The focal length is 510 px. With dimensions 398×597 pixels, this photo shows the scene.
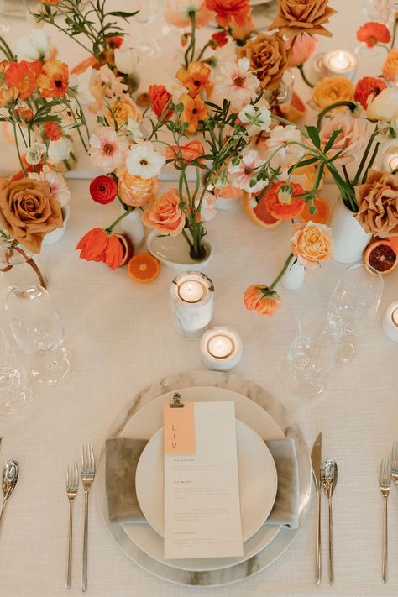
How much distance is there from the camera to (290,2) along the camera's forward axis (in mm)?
998

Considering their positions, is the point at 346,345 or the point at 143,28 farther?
the point at 143,28

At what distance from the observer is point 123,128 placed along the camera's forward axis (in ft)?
2.94

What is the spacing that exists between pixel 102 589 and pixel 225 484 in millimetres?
291

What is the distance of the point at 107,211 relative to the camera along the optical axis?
52.9 inches

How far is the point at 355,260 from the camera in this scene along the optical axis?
50.3 inches

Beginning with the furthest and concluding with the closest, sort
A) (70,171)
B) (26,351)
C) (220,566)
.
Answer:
1. (70,171)
2. (26,351)
3. (220,566)

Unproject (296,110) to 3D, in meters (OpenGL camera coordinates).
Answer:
(0.27, 0.53, -1.44)

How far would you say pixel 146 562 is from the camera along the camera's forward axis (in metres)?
0.95

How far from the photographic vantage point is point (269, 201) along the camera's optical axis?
1099 millimetres

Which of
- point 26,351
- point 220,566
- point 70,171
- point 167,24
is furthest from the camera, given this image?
point 167,24

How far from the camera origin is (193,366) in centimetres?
115

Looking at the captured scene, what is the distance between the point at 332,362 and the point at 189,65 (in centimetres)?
72

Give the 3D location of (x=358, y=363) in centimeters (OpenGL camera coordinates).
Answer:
(36, -15, -117)

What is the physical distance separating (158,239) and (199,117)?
0.34m

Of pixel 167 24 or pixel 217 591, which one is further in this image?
pixel 167 24

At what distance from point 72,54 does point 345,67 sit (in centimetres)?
81

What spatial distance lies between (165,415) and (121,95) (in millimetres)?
679

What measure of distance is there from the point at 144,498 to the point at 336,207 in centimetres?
76

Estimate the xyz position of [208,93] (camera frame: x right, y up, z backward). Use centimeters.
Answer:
(3, 53, -134)

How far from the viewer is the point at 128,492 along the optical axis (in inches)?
38.7

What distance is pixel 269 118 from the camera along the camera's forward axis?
86 cm
